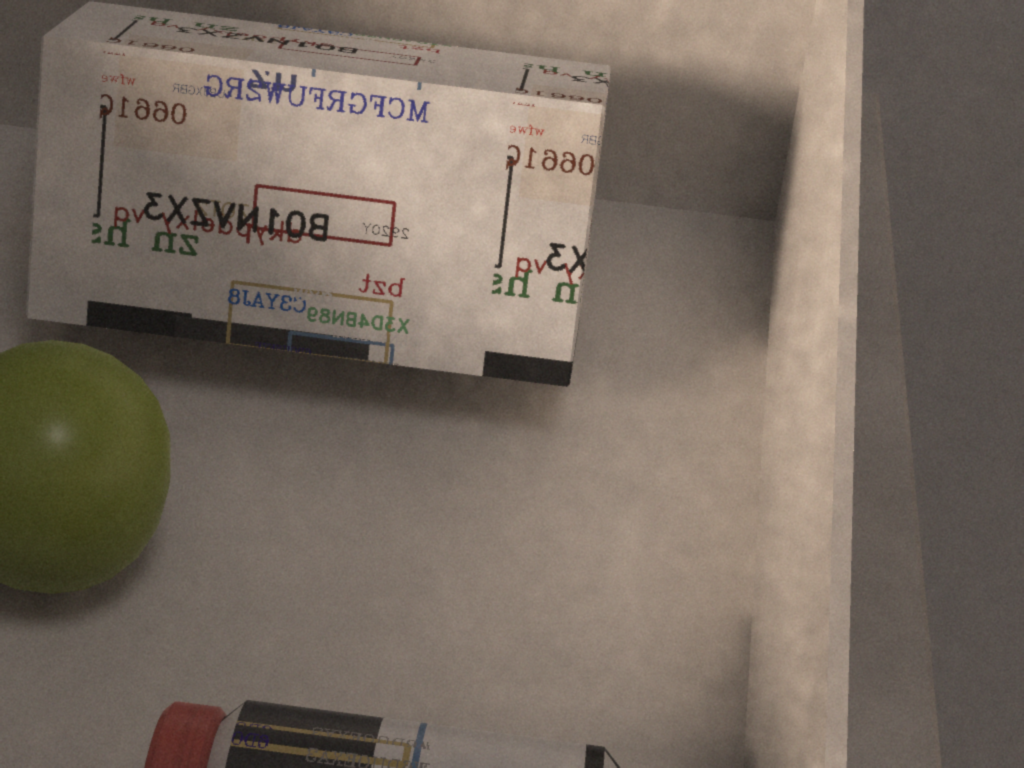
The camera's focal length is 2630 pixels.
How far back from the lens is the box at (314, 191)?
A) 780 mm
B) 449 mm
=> A)
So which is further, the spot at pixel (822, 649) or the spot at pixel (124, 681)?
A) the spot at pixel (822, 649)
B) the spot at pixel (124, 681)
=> B)
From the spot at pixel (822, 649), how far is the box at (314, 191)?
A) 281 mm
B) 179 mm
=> A)
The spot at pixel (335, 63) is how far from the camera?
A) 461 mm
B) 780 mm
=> B)
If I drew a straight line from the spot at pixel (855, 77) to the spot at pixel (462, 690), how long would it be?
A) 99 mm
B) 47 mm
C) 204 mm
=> C)
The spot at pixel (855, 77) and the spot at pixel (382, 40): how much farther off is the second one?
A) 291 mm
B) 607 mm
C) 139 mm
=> C)
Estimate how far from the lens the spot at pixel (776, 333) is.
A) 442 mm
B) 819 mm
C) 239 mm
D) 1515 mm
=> B)
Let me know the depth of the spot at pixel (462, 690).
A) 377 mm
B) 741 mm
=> B)
